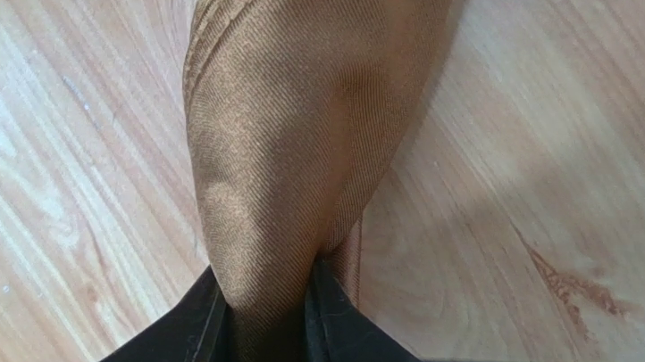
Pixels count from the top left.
Out of pixel (46, 327) and pixel (149, 115), closest to the camera is pixel (149, 115).
Seen from the camera, pixel (533, 63) lies at a depth of 126 millimetres.
From the camera's viewpoint, the closer of pixel (404, 192) and pixel (384, 352) is pixel (384, 352).
By my estimate, pixel (0, 213) is 190 millimetres from the camera.
Straight-line distance, pixel (0, 213) to pixel (384, 352): 160 millimetres.
The distance separating pixel (144, 132) and pixel (46, 327) is roughly 90 millimetres.
In camera coordinates, pixel (144, 132) has a depth of 162 millimetres.
The estimated distance from pixel (149, 115) to pixel (533, 63) is 99 millimetres.
